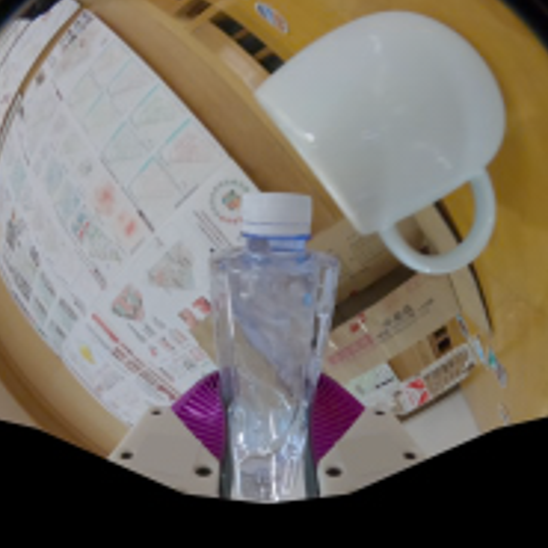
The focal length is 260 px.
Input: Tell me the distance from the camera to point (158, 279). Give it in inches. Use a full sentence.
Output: The camera is separated from point (158, 279) by 22.8 in.
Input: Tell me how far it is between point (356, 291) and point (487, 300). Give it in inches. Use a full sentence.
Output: distance from point (356, 291) to point (487, 300) is roughly 8.1 in
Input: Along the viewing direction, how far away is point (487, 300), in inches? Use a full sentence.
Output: The photo places point (487, 300) at a depth of 8.3 in.
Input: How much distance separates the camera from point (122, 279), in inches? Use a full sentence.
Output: From where the picture was taken, point (122, 279) is about 23.4 in away.
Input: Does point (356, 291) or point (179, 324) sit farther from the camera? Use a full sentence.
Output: As for point (356, 291) and point (179, 324), the farther away is point (179, 324).
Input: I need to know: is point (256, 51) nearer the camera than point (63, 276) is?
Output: yes
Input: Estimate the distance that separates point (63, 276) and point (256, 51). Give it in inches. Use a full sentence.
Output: Measured in 3D, the distance from point (63, 276) to point (256, 51) is 32.4 in.
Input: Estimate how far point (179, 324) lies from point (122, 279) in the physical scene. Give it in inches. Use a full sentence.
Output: In the real scene, point (122, 279) and point (179, 324) are separated by 7.5 in, point to point.
